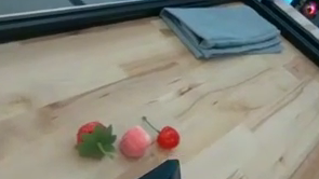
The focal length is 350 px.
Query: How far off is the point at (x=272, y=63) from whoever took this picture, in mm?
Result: About 624 millimetres
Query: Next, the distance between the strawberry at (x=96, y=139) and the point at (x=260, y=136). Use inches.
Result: About 9.2 inches
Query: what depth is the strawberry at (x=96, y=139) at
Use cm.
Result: About 33.7 centimetres
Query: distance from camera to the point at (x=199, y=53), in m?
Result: About 0.541 metres
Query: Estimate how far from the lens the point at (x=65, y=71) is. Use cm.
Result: About 42.3 centimetres
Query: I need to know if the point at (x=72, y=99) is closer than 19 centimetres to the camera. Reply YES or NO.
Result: NO
